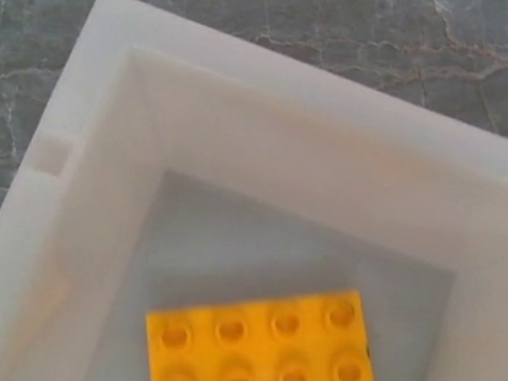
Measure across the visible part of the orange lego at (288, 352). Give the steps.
Real span ≈ 6.0 cm
Endpoints: (151, 370), (366, 343)
Apparent span = √((366 − 151)² + (370 − 343)²) = 217 px
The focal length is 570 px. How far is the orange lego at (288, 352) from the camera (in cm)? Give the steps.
Depth = focal length × real span ÷ apparent span = 570 × 6.0 ÷ 217 = 15.8 cm
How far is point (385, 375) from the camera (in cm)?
17.9
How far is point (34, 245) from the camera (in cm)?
10.1
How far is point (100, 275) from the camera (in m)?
0.149
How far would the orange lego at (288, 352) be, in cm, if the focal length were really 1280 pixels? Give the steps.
Depth = focal length × real span ÷ apparent span = 1280 × 6.0 ÷ 217 = 35.4 cm
